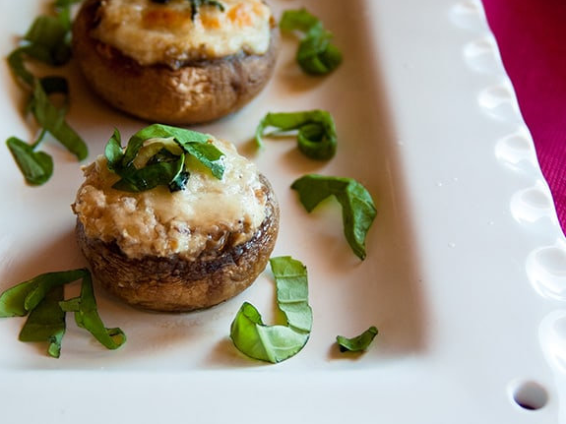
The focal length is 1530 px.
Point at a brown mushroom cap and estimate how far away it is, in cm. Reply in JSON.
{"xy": [180, 271], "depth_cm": 37.3}
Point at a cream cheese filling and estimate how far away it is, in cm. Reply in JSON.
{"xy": [173, 211], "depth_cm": 37.7}
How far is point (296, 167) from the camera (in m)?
0.43
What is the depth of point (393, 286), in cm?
38.6
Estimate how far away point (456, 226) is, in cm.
38.3
